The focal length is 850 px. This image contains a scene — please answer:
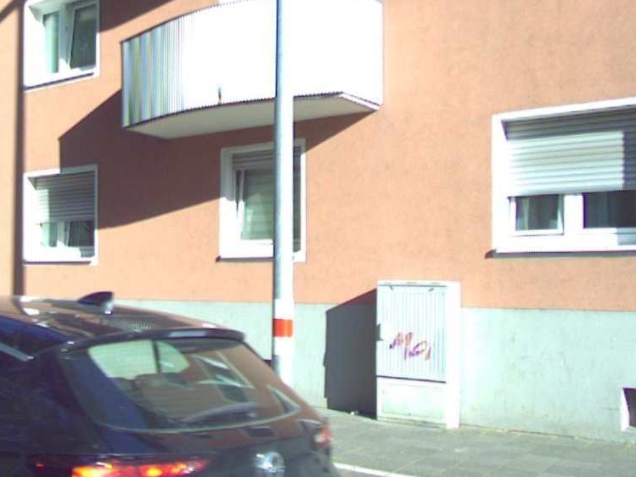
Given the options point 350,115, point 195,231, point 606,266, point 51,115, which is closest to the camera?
point 606,266

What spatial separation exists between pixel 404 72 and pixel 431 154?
0.93m

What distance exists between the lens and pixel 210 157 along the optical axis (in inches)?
425

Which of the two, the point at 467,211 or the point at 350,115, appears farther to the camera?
the point at 350,115

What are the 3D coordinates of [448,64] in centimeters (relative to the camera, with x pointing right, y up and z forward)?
(129, 175, 939)

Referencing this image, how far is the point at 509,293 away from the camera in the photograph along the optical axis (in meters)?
8.99

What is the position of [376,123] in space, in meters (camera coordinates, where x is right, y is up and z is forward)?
(0.59, 1.22, 9.70)

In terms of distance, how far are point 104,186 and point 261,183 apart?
2342 millimetres

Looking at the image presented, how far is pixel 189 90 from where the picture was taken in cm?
946

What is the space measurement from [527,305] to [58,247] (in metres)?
6.84

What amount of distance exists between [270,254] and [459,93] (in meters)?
2.71

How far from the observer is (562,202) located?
8995mm

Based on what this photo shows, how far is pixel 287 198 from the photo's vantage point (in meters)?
10.8

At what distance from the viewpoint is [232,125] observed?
10.5 m

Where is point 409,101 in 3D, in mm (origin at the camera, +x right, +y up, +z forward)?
(920, 1418, 9551)

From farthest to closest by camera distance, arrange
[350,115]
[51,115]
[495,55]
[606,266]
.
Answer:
1. [51,115]
2. [350,115]
3. [495,55]
4. [606,266]

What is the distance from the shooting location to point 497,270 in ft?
29.7

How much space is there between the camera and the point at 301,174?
10685 mm

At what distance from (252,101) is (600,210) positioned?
11.7 ft

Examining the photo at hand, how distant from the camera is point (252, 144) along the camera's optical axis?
34.5ft

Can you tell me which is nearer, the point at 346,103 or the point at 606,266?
the point at 606,266

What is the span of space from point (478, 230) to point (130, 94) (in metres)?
4.30
